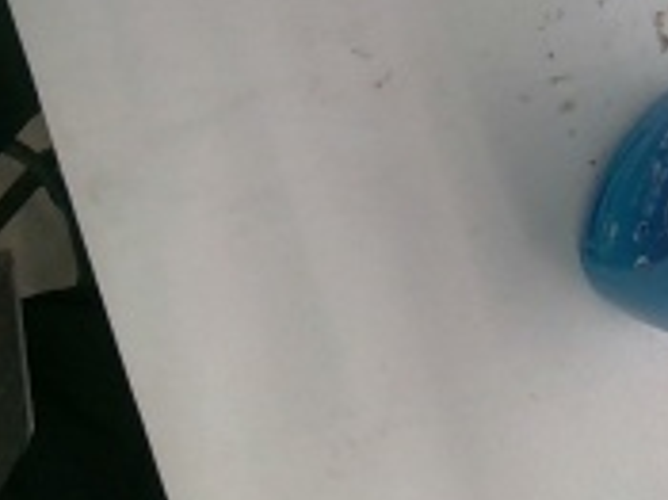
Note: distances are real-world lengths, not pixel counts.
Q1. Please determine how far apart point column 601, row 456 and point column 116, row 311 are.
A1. About 19.1 cm.

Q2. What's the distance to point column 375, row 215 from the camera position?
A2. About 30.9 cm.

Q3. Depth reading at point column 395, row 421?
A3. About 31.4 cm.

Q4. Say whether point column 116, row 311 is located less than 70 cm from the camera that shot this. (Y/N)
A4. Y.

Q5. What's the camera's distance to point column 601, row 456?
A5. About 31.7 cm.

